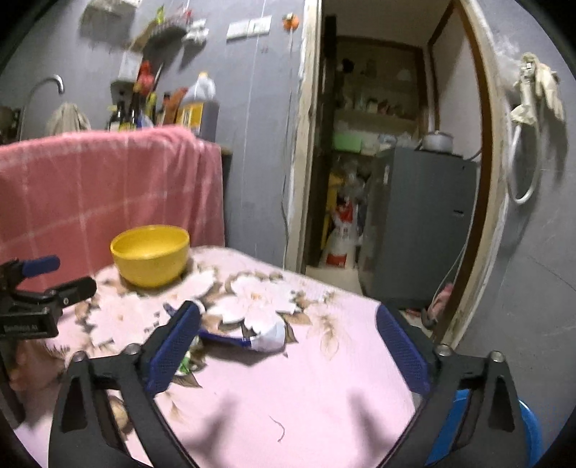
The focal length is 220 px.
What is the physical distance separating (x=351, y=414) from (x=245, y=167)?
69.6 cm

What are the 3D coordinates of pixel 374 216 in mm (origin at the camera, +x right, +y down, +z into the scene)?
(511, -131, 1191)

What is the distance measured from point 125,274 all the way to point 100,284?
2.23 inches

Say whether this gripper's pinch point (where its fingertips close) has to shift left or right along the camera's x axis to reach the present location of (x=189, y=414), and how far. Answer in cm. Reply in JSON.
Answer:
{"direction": "left", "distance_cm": 7.8}

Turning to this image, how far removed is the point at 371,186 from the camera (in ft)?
4.329

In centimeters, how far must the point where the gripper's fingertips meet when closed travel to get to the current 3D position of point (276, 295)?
15.2

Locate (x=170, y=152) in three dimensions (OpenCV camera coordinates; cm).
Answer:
(-24.8, -18.7, 40.5)

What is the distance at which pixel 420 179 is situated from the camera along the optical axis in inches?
33.80

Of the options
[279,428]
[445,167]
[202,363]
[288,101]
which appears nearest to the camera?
[279,428]

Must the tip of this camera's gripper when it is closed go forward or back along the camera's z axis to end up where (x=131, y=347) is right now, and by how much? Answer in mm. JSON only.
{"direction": "back", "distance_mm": 66}

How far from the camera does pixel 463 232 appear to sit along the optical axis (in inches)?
33.88

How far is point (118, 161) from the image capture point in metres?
0.291

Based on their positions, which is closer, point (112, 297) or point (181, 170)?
point (112, 297)

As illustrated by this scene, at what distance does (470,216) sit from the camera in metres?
0.834

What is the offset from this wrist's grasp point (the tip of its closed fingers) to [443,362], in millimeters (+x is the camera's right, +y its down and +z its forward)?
(55, 7, -74)

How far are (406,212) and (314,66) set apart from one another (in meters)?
0.740

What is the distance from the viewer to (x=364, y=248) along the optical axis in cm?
138.9

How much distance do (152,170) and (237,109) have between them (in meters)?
0.408

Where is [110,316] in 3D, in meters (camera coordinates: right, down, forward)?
(-0.227, 0.100, 0.208)

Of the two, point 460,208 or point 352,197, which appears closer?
point 460,208

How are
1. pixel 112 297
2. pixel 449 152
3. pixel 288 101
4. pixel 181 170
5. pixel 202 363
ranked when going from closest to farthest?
pixel 202 363 → pixel 112 297 → pixel 181 170 → pixel 288 101 → pixel 449 152

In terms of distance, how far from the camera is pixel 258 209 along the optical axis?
0.718 meters

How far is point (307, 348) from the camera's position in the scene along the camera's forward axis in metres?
0.203

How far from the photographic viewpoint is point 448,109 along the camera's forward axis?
104.5 centimetres

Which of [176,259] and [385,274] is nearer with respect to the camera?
[176,259]

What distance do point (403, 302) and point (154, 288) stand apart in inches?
45.91

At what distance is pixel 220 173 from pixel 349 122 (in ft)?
5.052
